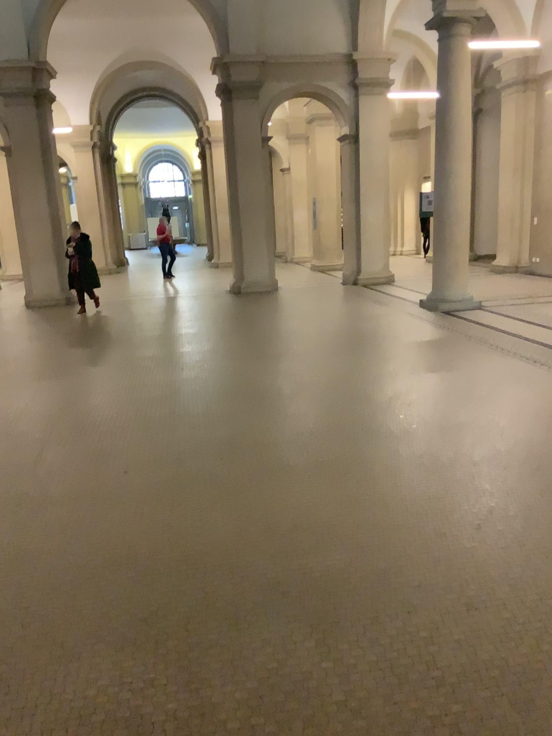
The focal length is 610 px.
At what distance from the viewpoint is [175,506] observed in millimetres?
3396

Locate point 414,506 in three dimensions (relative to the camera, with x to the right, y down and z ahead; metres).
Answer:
(0.74, 0.78, 3.25)

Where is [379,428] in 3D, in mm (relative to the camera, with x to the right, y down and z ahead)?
(760, 497, 4422)

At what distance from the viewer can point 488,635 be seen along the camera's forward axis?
2.25m

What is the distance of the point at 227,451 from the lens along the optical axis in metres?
4.16

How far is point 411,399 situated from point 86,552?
2.93m

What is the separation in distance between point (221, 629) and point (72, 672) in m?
0.55

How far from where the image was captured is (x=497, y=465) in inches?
146

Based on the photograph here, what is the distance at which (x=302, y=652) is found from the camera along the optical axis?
2.21 m

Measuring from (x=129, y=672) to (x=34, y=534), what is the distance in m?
1.25

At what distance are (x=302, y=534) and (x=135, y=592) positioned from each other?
0.85m

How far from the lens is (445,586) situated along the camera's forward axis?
2.54 m

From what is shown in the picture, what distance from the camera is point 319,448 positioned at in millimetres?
4129

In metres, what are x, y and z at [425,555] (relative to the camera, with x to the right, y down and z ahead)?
(0.69, 0.89, 2.78)

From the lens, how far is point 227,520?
3.21 m

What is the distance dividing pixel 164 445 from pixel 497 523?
7.51 feet

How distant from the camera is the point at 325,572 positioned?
8.85ft

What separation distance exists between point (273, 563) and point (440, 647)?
2.78 ft
